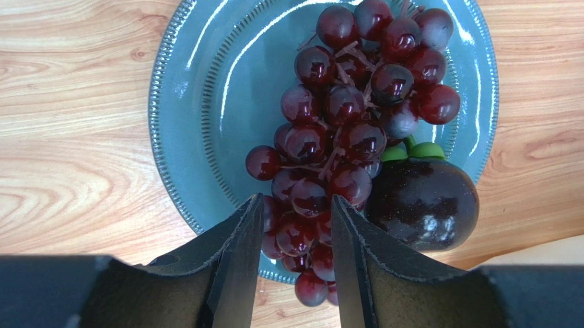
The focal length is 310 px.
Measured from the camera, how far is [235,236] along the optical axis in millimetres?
92

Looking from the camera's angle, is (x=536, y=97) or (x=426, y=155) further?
(x=536, y=97)

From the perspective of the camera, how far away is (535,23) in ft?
0.725

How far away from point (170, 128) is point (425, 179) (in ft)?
0.464

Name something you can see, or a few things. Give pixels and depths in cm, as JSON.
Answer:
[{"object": "plate", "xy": [204, 96], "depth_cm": 17.7}, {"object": "table", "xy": [66, 96], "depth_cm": 17.6}, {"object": "dark round fruit", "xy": [423, 200], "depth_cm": 16.1}, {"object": "grapes", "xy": [347, 118], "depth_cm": 15.2}]

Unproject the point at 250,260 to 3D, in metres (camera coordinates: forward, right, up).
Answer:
(0.103, -0.014, -0.032)

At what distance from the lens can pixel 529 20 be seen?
22.0 centimetres

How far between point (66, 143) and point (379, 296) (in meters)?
0.195

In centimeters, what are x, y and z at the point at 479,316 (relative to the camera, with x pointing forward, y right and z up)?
(3.3, 2.0, -1.6)

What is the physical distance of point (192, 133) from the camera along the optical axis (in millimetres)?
178

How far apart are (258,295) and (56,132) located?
16.8cm

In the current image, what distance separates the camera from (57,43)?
0.556 feet

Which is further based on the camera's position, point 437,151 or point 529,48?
point 529,48

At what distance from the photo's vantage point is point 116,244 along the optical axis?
20.1 cm

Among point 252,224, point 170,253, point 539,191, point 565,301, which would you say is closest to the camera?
point 565,301

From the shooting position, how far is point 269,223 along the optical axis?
0.165 m

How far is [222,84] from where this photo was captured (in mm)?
181

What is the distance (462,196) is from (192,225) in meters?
0.154
